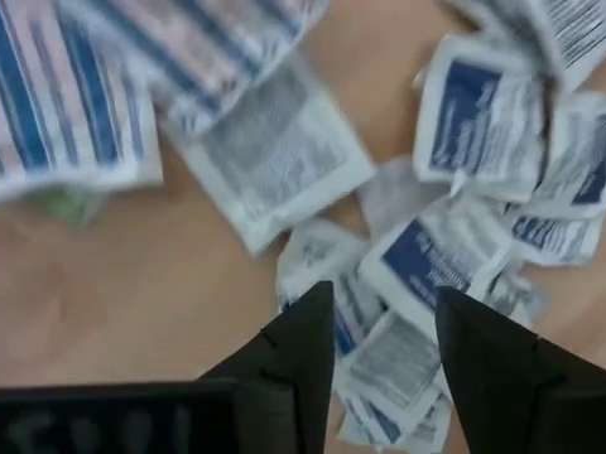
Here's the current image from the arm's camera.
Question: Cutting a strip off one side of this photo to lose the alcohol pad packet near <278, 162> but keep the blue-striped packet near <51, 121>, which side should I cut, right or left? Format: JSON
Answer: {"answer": "right"}

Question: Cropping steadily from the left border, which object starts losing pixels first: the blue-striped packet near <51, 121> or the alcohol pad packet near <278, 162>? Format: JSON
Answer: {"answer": "the blue-striped packet"}

